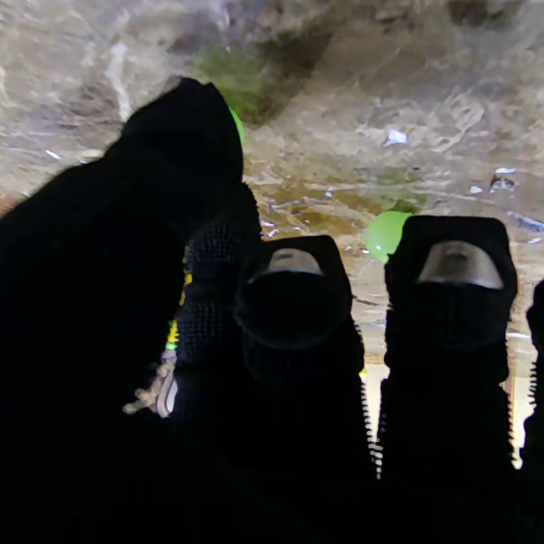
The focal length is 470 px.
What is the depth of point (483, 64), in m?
0.09
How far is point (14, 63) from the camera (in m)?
0.12
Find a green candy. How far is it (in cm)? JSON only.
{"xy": [384, 230], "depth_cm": 15.6}
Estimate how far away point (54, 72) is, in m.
0.12
